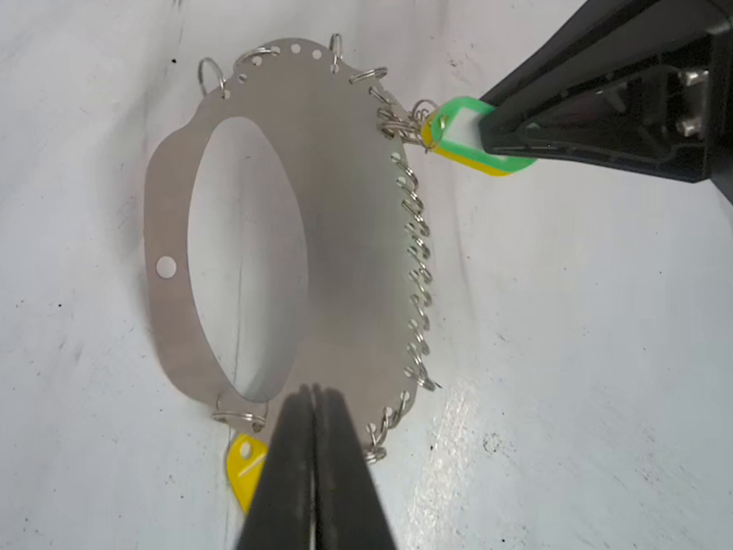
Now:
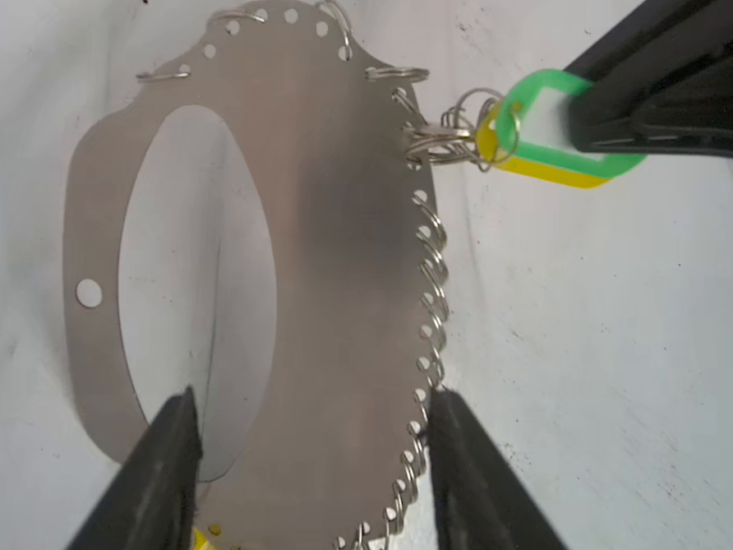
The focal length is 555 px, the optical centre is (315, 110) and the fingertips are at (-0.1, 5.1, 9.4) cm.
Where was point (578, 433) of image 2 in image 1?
[560, 424]
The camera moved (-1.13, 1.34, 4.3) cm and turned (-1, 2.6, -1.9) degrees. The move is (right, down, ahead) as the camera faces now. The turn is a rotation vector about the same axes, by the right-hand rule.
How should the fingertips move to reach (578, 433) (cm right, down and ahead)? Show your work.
In image 1: (560, 424)
Lens distortion: small
Without the rotation = (560, 424) rotated by (1, -2.6, 1.9) degrees = (518, 413)
Disparity in x = 518 - 578 = -60 px
Pixels from centre = 518 - 315 = 203 px
Depth = (focal length × move right - pixels from centre × move ahead) / disparity = (555 × (-1.13) - 203 × 4.3) / (-60) = (-627.15 - 872.9) / (-60) = -1500.05 / (-60) = 25.0 cm
Right of the camera ≈ 11.9 cm
Down from the camera ≈ 13.7 cm
From the fingertips = (right, down, depth) - fingertips = (11.9, 13.7, 25.0) - (-0.1, 5.1, 9.4) = (12.0, 8.6, 15.6) cm
Between the fingers? no
